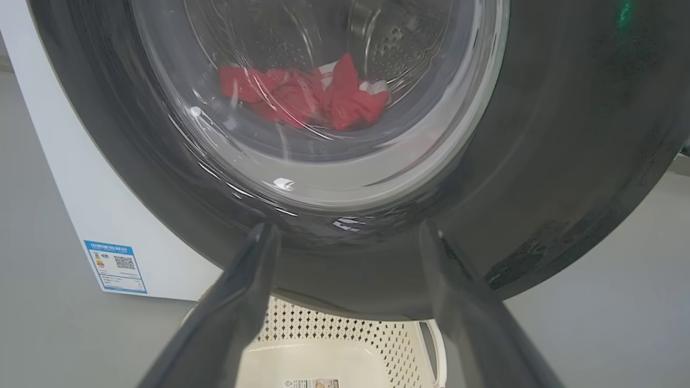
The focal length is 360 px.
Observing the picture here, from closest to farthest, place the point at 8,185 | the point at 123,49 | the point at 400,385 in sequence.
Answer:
the point at 123,49, the point at 400,385, the point at 8,185

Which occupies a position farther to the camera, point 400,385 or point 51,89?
point 400,385

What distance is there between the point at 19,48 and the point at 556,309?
869 mm

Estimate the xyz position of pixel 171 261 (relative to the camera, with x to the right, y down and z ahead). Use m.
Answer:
(-0.245, 0.096, 0.515)

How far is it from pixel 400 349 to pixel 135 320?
1.317ft

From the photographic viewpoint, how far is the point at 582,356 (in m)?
0.61

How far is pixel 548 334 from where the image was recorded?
0.63 metres

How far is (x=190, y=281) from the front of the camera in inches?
21.39

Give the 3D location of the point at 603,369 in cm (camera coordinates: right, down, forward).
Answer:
(42.8, 29.1, 59.5)

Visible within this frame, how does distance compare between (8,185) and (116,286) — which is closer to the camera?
(116,286)

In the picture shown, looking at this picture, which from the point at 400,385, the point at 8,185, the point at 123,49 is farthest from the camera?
the point at 8,185

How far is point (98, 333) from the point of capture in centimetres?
53.4

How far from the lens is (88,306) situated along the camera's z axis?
0.56 metres

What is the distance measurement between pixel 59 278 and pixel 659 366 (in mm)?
1025

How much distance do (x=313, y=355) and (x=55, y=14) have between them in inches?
19.98

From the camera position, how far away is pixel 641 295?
73.5 centimetres

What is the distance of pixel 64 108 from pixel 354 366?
0.49m

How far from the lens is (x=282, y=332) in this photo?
1.809ft

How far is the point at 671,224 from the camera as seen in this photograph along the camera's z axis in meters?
0.94

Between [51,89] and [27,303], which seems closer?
[51,89]

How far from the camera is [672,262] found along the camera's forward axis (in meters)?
0.83

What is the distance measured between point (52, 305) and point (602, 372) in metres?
0.89

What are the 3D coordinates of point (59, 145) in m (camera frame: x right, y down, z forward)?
(-0.322, -0.054, 0.398)
